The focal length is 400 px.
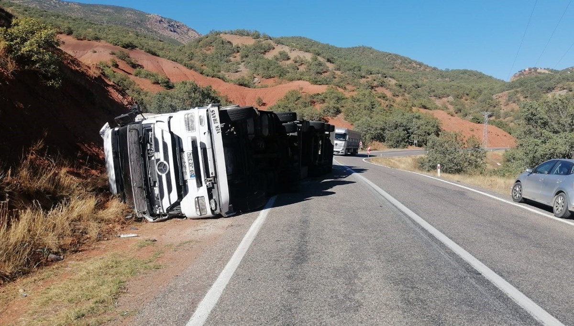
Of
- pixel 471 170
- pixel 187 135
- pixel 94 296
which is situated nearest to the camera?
pixel 94 296

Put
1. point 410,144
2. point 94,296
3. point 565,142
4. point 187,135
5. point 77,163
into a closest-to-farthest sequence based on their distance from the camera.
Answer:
point 94,296
point 187,135
point 77,163
point 565,142
point 410,144

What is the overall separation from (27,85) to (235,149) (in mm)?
6639

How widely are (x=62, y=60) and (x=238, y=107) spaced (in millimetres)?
9043

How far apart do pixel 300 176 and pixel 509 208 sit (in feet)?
23.3

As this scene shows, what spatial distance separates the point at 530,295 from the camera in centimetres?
464

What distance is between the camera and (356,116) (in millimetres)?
70688

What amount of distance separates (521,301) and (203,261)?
4.12 metres

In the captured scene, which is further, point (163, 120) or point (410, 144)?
point (410, 144)

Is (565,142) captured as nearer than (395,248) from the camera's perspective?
No

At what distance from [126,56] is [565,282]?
216ft

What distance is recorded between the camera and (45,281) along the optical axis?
211 inches

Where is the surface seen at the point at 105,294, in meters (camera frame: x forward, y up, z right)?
(4.75, -1.55, -2.13)

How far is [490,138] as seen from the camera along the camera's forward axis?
77188 millimetres

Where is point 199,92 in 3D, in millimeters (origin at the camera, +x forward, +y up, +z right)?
(41812, 7315, -9101)

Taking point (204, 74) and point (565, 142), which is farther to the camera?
point (204, 74)

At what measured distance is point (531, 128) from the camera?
901 inches

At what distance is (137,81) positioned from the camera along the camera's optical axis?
56281 millimetres

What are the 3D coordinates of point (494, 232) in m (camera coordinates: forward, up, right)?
(7.72, -1.32, 3.98)

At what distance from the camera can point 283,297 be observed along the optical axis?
4.55m

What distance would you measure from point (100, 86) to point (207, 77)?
60.6 m

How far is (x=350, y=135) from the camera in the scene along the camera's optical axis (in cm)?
4328

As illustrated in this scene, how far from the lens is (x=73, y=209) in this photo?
8078mm
